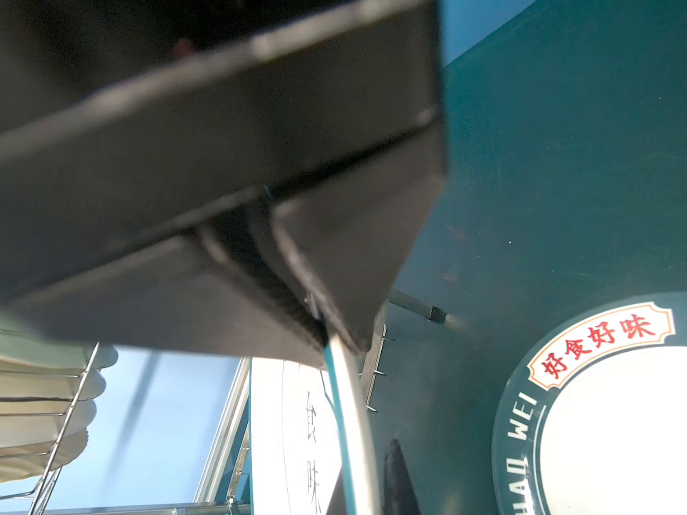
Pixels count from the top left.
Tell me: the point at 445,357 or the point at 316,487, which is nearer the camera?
That's the point at 316,487.
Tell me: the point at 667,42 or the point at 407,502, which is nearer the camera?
That's the point at 407,502.
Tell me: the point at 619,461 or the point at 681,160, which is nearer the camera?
That's the point at 619,461.
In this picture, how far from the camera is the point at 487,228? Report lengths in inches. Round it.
Depth: 12 inches.
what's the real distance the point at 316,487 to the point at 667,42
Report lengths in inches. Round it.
My estimate is 15 inches.
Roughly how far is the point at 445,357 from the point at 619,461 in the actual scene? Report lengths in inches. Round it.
Straight line: 6 inches.
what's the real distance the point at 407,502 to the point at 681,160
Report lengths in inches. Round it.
Approximately 11 inches.
